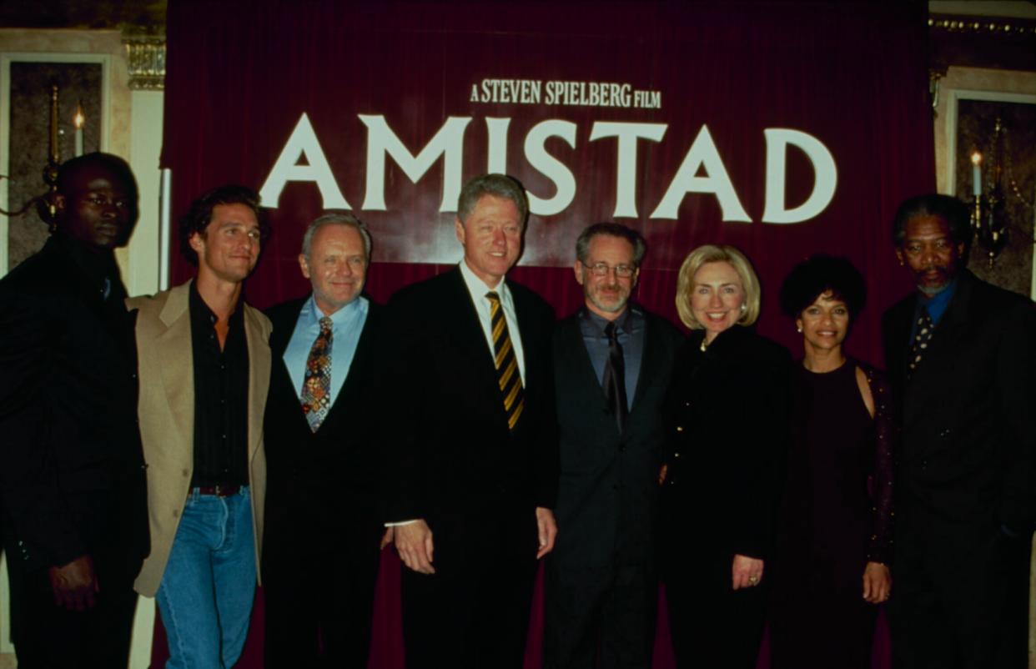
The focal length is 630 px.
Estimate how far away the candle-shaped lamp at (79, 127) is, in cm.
267.4
